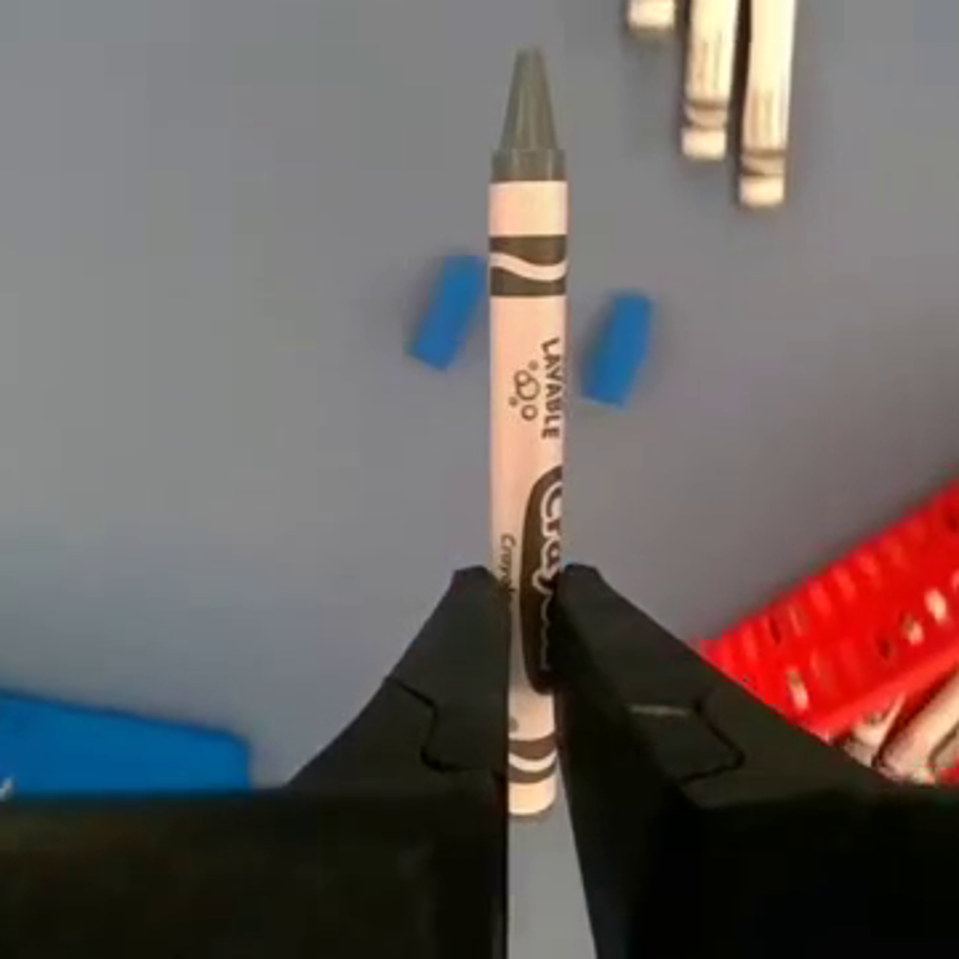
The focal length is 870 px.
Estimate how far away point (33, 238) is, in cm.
19.2
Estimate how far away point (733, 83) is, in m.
0.174
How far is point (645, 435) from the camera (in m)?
0.211
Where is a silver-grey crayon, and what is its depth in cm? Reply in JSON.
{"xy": [523, 318], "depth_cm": 9.2}
